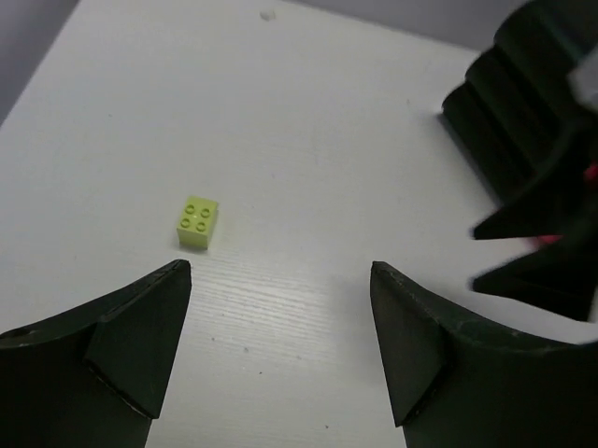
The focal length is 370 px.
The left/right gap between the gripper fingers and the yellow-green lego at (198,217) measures 9 centimeters to the left.
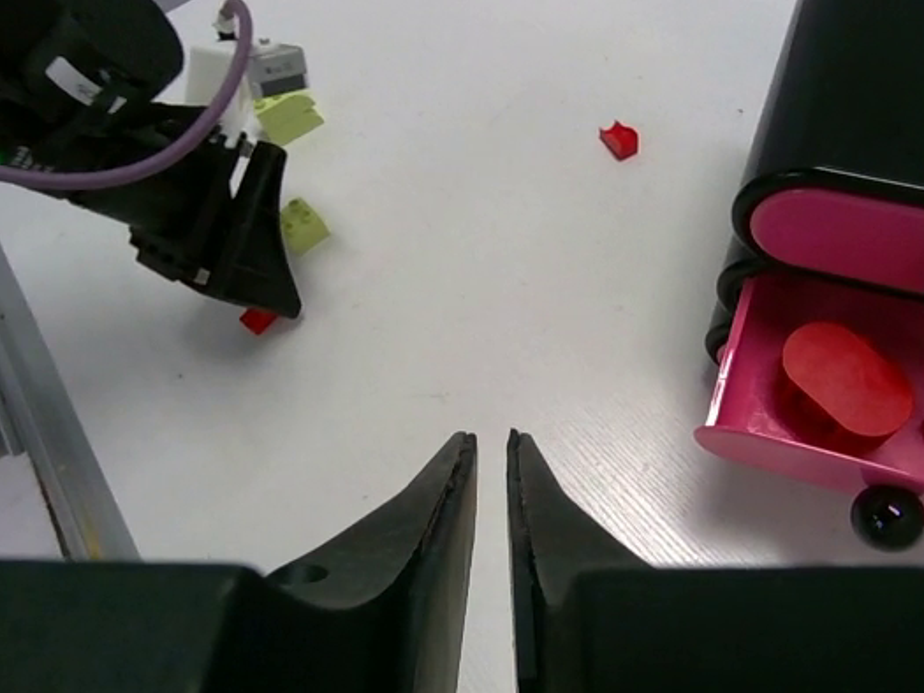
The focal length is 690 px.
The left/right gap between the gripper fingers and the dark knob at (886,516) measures 16 centimeters to the right.
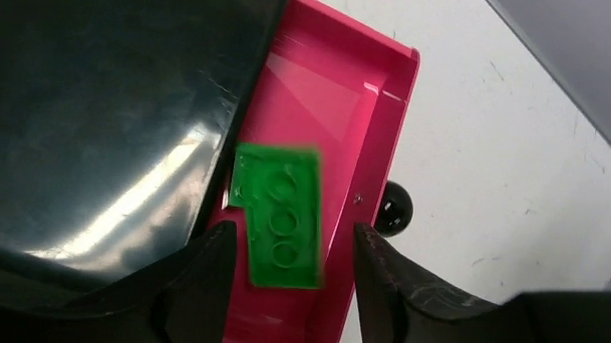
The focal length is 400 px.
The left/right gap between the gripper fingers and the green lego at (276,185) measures 1 centimeter to the left.
